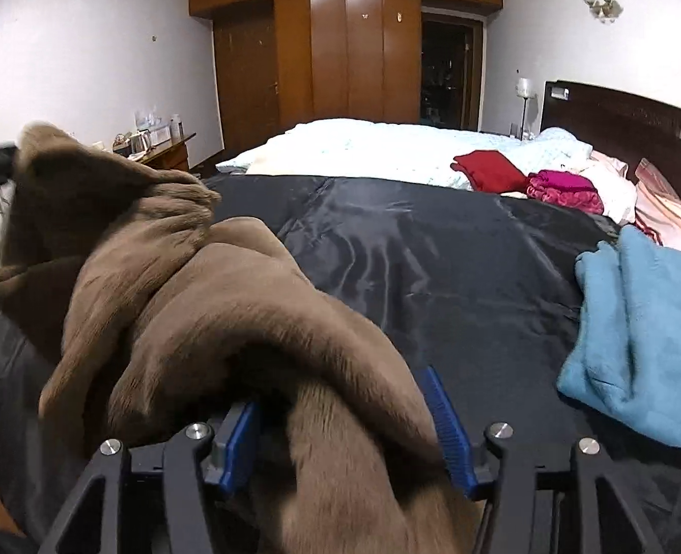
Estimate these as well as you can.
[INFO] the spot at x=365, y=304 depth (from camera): 12.2 in
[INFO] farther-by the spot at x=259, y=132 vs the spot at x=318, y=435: 144.0 in
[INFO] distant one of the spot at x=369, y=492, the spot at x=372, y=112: The spot at x=372, y=112
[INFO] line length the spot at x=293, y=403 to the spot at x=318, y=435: 0.5 in
